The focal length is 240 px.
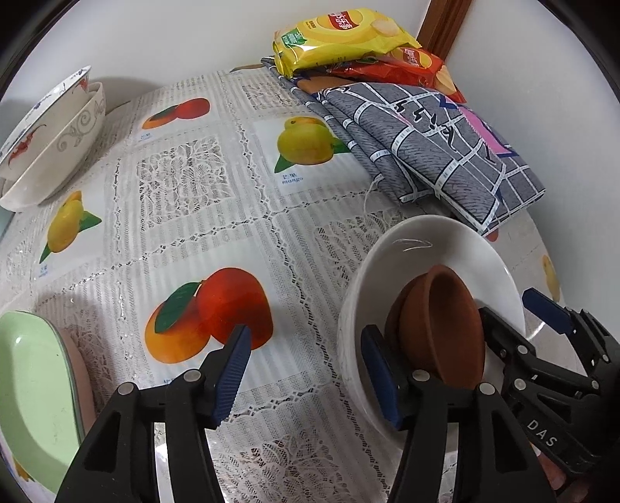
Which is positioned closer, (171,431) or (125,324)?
(171,431)

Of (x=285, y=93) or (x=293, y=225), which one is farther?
(x=285, y=93)

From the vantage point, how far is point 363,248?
6.44 inches

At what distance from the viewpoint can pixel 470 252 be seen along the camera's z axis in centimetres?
11.8

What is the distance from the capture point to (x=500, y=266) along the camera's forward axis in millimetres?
110

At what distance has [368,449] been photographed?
116 mm

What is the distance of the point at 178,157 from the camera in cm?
17.3

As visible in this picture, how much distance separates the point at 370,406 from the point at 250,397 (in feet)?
0.251

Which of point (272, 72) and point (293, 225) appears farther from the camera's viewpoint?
point (272, 72)

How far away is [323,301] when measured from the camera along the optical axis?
0.483 feet

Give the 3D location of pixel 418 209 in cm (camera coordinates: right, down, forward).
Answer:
(9.4, -5.0, 18.0)

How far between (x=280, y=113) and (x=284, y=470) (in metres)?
0.304

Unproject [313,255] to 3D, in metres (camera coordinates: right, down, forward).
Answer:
(0.005, -0.009, 0.157)

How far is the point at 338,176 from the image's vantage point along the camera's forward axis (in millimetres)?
186

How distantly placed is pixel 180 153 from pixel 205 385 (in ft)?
0.639

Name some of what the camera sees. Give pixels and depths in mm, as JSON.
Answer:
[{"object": "tablecloth", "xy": [193, 216], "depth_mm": 156}]

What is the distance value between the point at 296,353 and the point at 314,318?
0.024m

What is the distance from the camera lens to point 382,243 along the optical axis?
0.099 m
